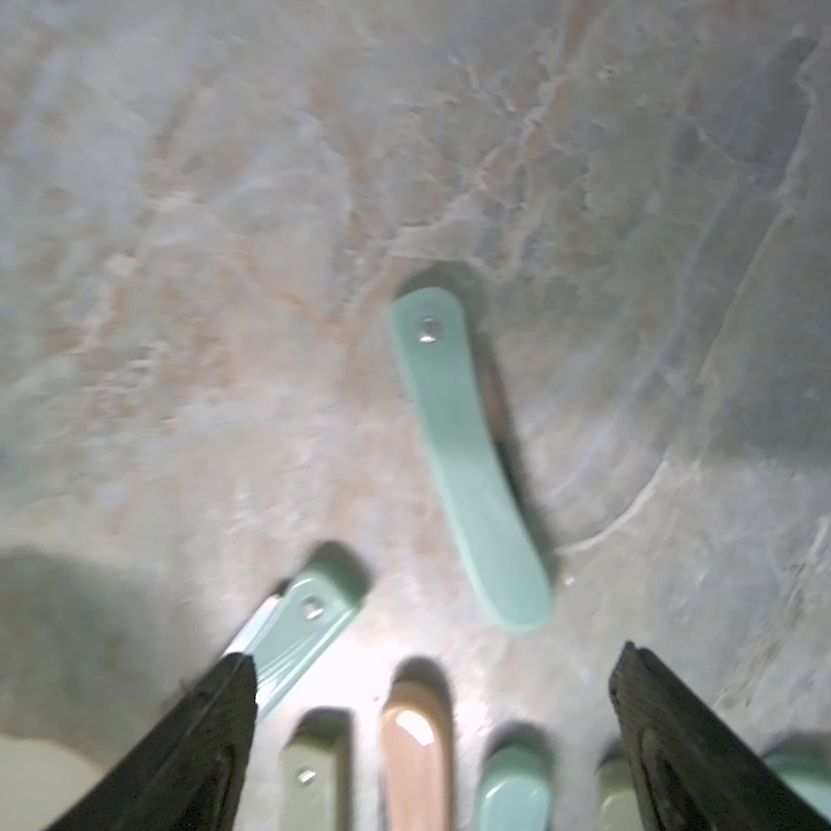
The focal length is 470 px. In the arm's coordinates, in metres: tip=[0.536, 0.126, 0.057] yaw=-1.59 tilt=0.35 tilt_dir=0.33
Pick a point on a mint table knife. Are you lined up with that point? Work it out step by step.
Mint table knife: pixel (468, 460)
Going straight down, the gripper lands at: (446, 558)
Offset right in the image ≈ 0.006 m
Offset up in the image ≈ 0.031 m
Image right, in the arm's axes = (cos(yaw), sin(yaw)) = (cos(-1.59), sin(-1.59)) = (-0.019, -1.000)
Image up, in the arm's axes = (-sin(yaw), cos(yaw)) = (1.000, -0.019)
Move = offset right × image right + offset up × image up = 0.006 × (-0.019, -1.000) + 0.031 × (1.000, -0.019) = (0.031, -0.007) m
New position = tip + move = (0.536, 0.126) + (0.031, -0.007) = (0.567, 0.119) m
Length of the move = √(0.031² + (-0.007)²) = 0.032 m
Lined up (within 0.02 m)? 0.032 ≥ 0.02, so no
